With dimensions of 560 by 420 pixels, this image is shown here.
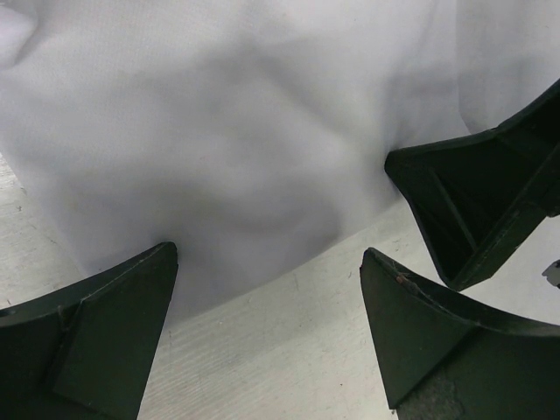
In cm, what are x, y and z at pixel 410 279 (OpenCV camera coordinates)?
(4.0, 2.0, 10.3)

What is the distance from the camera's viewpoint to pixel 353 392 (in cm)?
22.7

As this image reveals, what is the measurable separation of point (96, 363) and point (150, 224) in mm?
69

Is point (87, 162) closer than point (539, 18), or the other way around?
point (87, 162)

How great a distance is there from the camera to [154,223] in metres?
0.148

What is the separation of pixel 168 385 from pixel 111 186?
10.1 centimetres

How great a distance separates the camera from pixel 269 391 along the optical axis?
19.6 centimetres

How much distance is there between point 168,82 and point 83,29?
0.033 m

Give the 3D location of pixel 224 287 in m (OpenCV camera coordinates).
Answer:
(-0.026, 0.036, 0.169)

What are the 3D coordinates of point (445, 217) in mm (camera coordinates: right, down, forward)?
(72, 2, 148)

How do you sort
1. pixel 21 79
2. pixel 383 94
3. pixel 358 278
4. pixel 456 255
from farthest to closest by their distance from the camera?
pixel 358 278
pixel 383 94
pixel 456 255
pixel 21 79

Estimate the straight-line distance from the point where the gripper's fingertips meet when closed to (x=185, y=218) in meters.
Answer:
0.039

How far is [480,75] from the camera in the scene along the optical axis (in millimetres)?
209

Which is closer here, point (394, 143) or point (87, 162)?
point (87, 162)

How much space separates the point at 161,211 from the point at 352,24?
0.413 ft

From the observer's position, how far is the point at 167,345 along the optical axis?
0.163 metres

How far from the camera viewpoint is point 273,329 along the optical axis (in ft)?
0.614

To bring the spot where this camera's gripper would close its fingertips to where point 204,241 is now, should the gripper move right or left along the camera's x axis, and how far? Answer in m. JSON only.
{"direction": "left", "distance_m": 0.029}

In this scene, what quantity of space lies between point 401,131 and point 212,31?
0.372 feet

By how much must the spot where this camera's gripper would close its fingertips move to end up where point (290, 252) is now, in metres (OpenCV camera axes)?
(0.011, 0.003, 0.031)

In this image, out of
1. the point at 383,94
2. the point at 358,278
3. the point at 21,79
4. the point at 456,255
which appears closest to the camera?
the point at 21,79

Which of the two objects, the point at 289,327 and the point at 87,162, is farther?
the point at 289,327

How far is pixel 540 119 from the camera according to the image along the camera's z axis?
109 millimetres

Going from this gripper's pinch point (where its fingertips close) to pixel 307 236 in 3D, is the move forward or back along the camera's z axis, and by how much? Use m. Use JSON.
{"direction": "forward", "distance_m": 0.033}

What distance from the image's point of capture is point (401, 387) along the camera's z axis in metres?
0.098

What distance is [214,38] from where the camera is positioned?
5.53 inches

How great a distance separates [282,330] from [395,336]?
0.317ft
